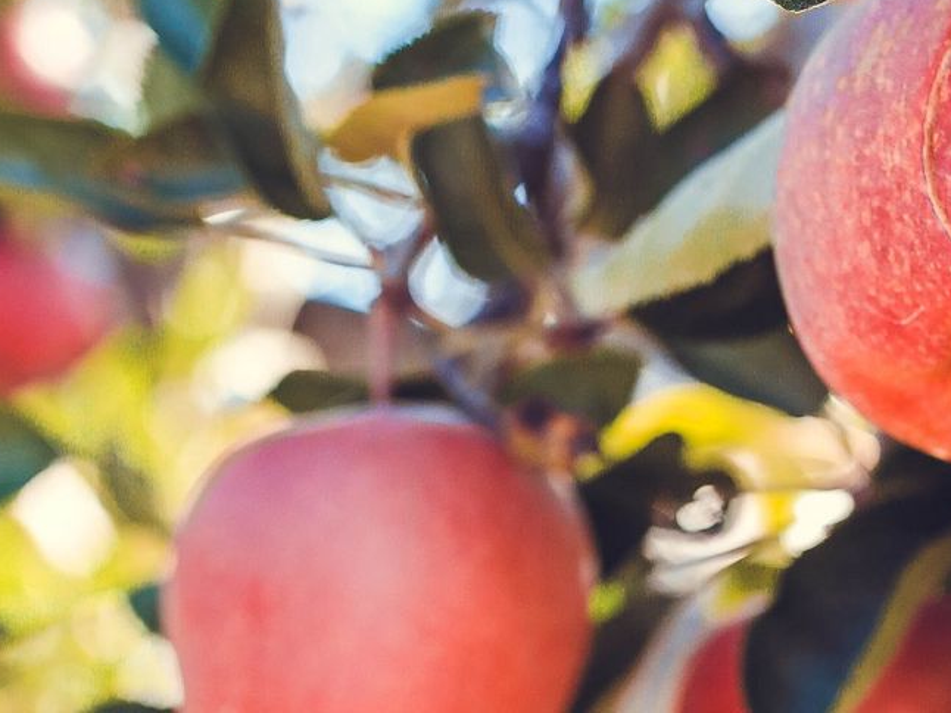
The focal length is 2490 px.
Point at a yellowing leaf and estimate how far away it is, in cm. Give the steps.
Pixel: (691, 229)
Opposite edges: (589, 311), (782, 150)
Apparent size = sqrt((782 - 589)**2 + (311 - 150)**2) = 251 px
Actual size ~ 4.3 cm
Distance from the camera = focal length * actual size / apparent size = 2490 * 4.3 / 251 = 42.7 cm
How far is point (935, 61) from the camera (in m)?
0.343
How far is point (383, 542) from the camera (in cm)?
43.5
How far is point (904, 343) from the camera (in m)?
0.352
